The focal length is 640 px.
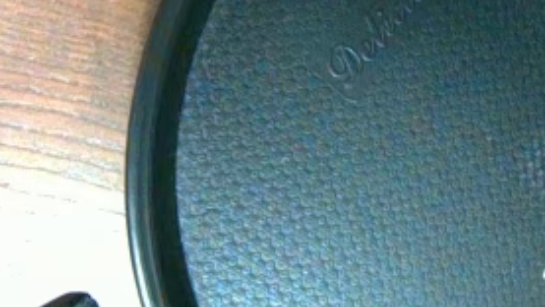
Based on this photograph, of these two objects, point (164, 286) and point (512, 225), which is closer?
point (164, 286)

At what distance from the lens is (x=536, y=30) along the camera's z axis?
27.0 cm

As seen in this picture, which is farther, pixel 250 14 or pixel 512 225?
pixel 512 225

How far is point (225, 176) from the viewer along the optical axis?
0.26m

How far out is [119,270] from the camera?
25.9 centimetres

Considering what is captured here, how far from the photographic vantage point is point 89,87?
0.25m

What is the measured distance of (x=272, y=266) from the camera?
0.26 metres

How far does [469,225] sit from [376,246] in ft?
0.14

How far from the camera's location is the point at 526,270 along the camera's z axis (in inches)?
10.94

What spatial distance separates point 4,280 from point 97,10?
0.10 metres

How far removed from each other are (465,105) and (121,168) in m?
0.14

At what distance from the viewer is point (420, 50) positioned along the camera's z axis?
0.866 ft

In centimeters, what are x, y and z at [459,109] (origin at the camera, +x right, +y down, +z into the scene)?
(8.1, -1.9, 26.8)

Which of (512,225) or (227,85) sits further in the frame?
(512,225)

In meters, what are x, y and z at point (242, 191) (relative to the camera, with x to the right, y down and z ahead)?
(-0.010, 0.015, 0.259)

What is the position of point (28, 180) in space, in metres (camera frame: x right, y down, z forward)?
(-0.085, 0.009, 0.252)

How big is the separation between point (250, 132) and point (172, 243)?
0.05 meters

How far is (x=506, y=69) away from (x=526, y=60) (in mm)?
11

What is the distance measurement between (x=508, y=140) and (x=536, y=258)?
0.06 meters

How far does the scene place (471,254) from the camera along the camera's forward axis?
0.898ft

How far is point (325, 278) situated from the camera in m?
0.27
